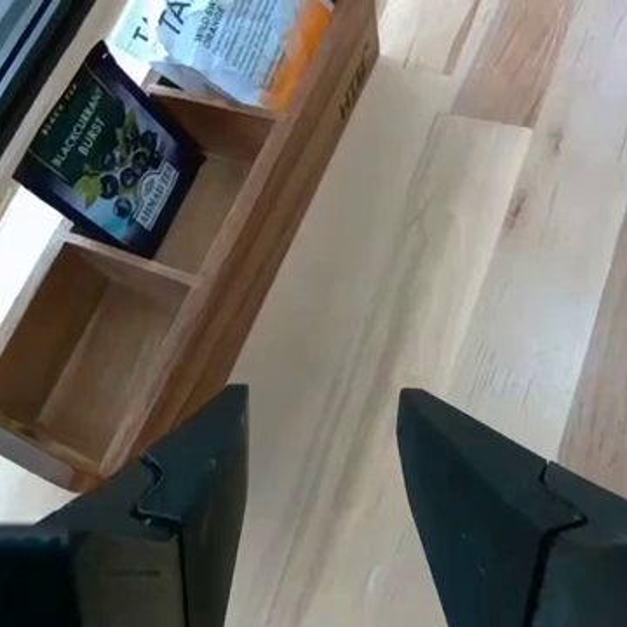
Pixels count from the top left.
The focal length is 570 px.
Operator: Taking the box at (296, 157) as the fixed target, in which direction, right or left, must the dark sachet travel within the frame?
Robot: right
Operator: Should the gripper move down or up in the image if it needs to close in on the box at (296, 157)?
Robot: up
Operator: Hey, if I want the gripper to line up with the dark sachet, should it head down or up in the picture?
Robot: up
